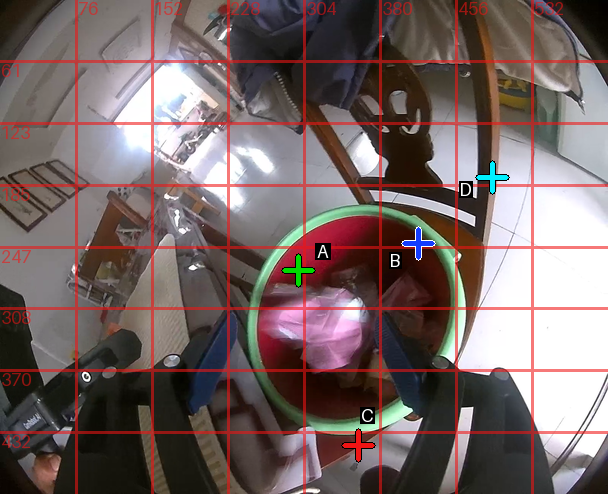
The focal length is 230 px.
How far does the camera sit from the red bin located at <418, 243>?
Roughly 9.3 in
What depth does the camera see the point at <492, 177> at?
Roughly 10.5 in
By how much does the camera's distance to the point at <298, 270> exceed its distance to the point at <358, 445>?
Roughly 5.2 in
